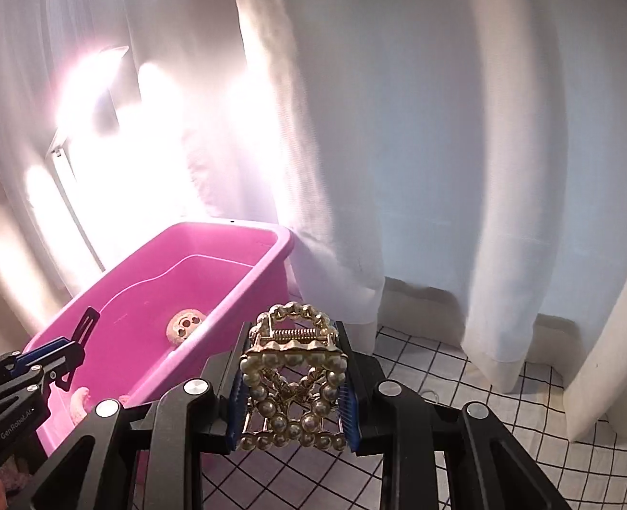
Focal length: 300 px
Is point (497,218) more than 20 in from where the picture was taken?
No
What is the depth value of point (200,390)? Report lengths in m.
0.070 m
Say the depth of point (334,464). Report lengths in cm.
27.6 cm
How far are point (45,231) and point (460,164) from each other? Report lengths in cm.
65.9 cm
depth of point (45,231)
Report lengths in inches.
15.1 in
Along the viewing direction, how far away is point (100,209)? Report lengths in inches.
19.2 in
